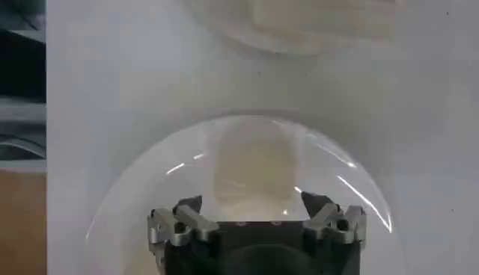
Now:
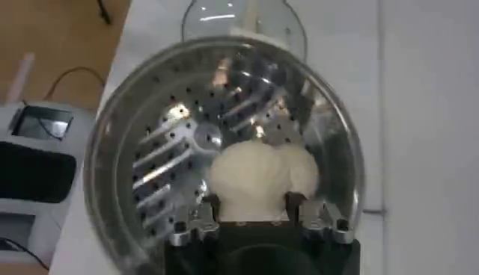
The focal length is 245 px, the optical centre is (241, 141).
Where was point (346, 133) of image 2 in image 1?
out of view
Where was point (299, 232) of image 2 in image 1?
on the gripper
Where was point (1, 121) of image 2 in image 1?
out of view
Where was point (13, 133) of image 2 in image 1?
out of view
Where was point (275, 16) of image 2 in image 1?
out of view
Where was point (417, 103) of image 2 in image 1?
out of view
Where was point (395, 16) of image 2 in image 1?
out of view
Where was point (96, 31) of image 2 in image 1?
out of view
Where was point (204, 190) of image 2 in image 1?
out of view
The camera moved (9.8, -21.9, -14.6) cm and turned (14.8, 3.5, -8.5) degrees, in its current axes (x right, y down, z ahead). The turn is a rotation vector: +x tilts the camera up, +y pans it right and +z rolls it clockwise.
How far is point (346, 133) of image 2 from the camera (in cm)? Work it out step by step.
In image 1: out of view, so can't triangulate
Estimated depth ~ 29.5 cm
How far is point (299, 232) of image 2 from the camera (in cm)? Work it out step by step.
In image 1: it moves with the camera, so can't triangulate
Estimated depth ~ 12.9 cm
